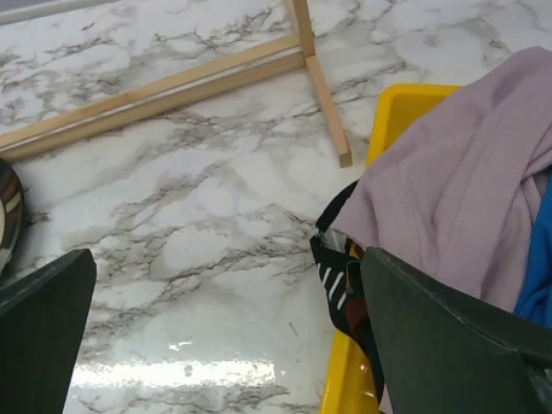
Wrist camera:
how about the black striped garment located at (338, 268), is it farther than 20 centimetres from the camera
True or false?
true
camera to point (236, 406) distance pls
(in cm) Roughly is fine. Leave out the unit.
38
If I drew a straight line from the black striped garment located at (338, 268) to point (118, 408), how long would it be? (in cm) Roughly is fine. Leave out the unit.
23
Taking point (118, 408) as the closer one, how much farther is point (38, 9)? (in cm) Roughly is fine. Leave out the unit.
27
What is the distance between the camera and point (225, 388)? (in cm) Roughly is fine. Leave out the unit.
39
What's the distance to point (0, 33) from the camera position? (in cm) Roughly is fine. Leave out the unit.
66
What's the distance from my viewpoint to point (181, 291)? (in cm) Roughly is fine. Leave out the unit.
43
